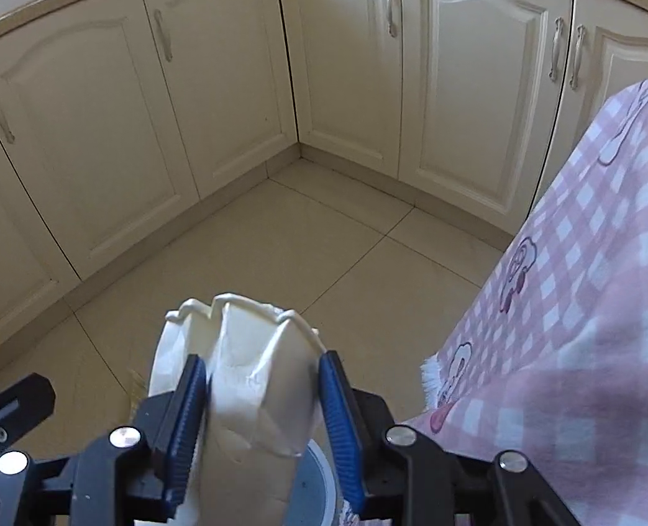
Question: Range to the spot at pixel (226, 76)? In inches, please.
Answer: roughly 37.6 in

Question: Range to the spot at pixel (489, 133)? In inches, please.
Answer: roughly 33.1 in

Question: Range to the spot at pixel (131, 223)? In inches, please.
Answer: roughly 37.0 in

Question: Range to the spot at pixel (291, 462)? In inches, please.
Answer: roughly 3.9 in

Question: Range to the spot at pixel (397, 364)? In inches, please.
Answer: roughly 31.7 in

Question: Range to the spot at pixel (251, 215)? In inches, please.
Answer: roughly 45.9 in

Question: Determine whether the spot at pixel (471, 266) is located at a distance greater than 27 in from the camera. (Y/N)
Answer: Y

